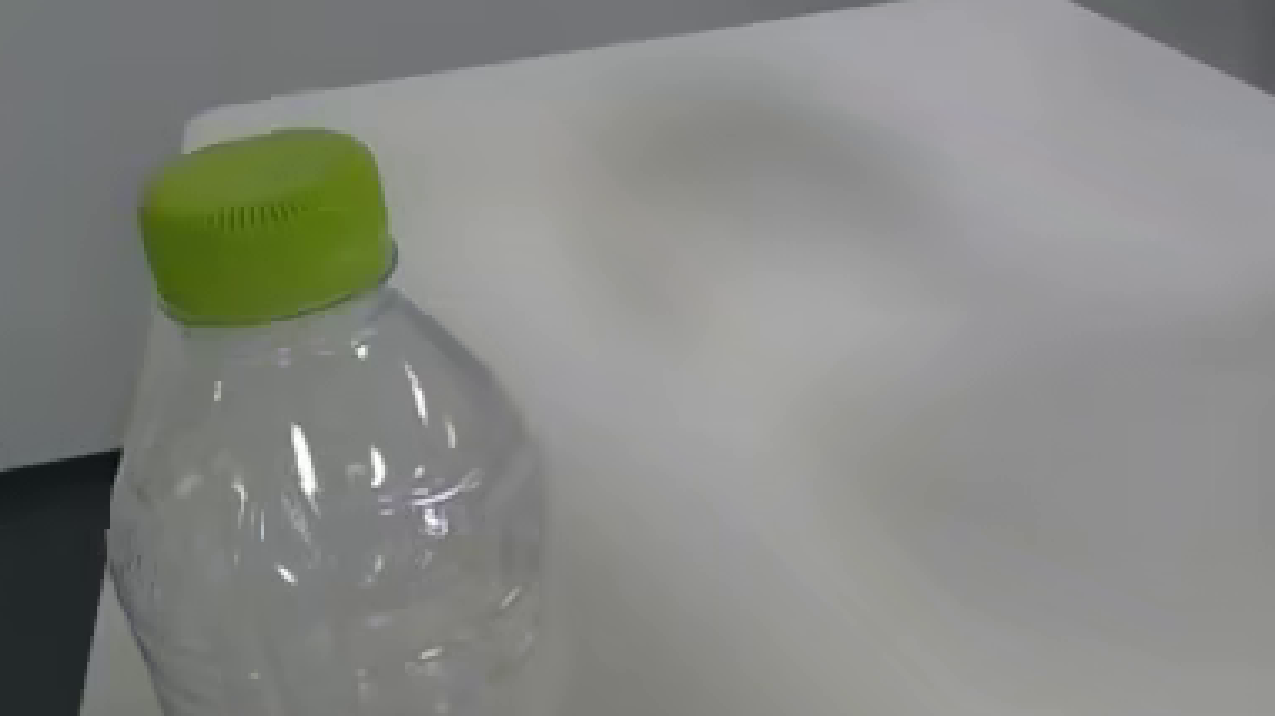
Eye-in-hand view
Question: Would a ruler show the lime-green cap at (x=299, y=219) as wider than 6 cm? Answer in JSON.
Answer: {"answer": false}

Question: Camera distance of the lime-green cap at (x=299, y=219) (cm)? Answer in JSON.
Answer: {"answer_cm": 15.7}

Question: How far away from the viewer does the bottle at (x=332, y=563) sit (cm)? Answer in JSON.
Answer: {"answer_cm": 16.7}

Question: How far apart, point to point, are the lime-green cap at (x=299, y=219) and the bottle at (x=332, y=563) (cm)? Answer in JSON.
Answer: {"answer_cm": 4.2}

